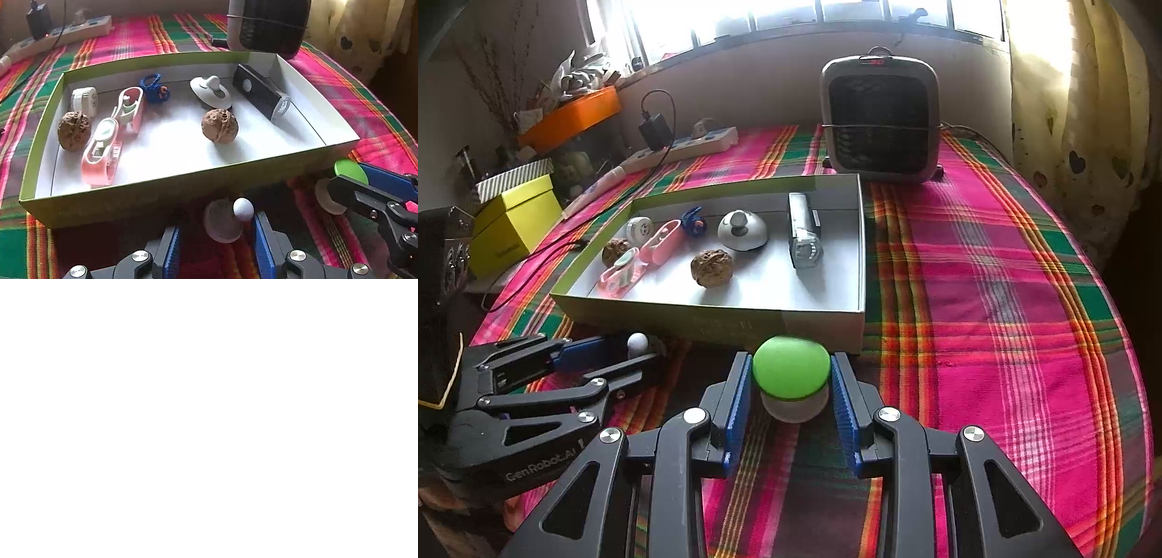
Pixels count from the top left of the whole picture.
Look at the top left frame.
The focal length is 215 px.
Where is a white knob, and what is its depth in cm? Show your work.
Pixel: (243, 209)
Endpoints: (241, 197), (246, 221)
Size in the image = sqrt((246 - 241)^2 + (221 - 197)^2) = 25 px
Physical size: about 1.2 cm
Distance = focal length * physical size / size in the image = 215 * 1.2 / 25 = 10.3 cm
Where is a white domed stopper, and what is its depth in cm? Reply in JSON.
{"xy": [212, 92], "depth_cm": 17.9}
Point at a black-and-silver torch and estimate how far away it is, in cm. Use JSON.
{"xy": [261, 92], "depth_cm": 19.3}
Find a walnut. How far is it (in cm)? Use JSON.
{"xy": [74, 131], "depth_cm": 13.0}
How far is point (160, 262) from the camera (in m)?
0.074
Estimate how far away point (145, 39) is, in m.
0.303
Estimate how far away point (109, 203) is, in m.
0.101
